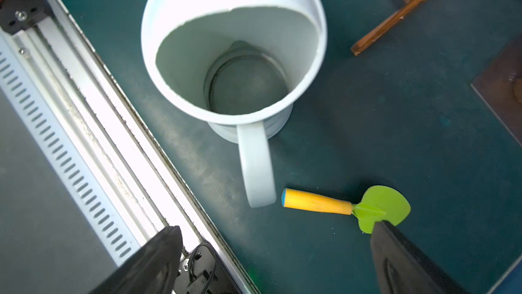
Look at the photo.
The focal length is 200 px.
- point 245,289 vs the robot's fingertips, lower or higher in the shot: Lower.
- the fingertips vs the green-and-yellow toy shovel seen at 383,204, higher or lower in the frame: Lower.
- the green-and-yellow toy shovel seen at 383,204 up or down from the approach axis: Down.
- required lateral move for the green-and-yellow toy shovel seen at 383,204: Right.
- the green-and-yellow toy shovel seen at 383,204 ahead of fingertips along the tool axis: 18 cm.
